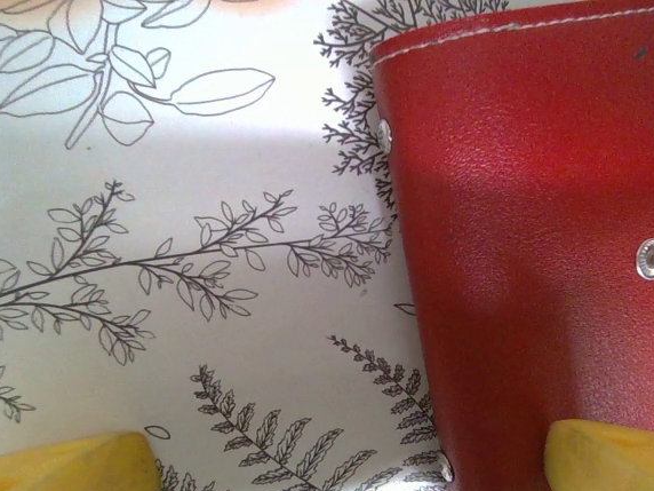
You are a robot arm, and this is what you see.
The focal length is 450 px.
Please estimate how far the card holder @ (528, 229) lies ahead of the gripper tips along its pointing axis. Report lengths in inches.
0.4 in
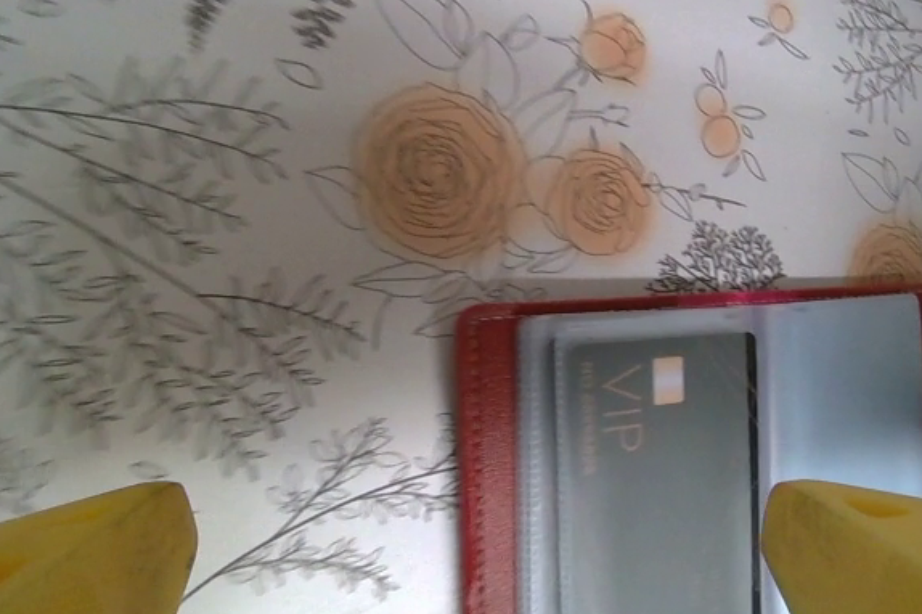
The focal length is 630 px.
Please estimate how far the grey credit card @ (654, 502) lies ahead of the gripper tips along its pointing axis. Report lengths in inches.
1.8 in
